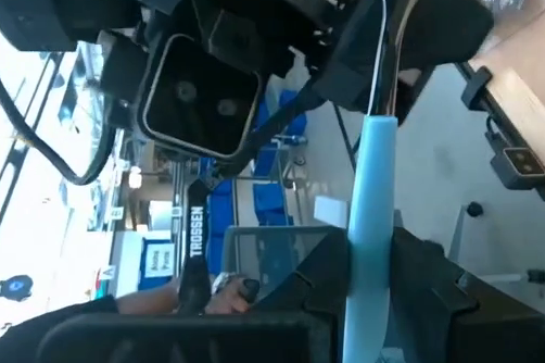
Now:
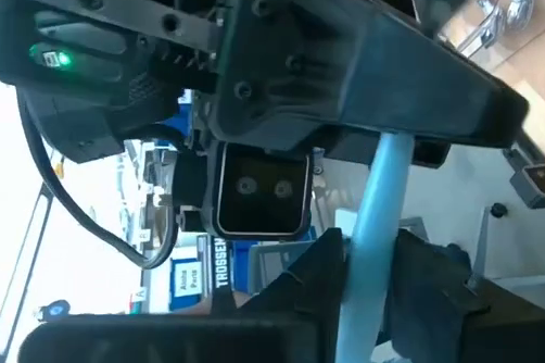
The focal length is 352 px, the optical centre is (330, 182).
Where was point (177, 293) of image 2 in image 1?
[147, 274]
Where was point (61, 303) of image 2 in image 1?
[22, 279]
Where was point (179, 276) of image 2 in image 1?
[151, 257]
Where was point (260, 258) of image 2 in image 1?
[235, 239]
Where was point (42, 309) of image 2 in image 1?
[0, 284]
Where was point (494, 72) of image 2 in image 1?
[483, 58]
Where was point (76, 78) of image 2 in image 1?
moved
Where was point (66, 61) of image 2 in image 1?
out of view
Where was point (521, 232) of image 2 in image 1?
[494, 230]
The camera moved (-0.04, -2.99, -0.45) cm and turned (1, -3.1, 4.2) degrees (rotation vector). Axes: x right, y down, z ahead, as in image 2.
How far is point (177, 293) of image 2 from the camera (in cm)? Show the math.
Match in image 1: (147, 274)
Lens distortion: small
Without the rotation = (147, 274) rotated by (-1, 3.1, -4.2) degrees = (177, 290)
Parallax in y = 290 - 293 = -3 px, too small to triangulate
Estimated depth ≈ 266.4 cm
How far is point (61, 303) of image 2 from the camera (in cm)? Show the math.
Match in image 1: (22, 279)
Lens distortion: too large to triangulate
Estimated depth ≈ 316.5 cm
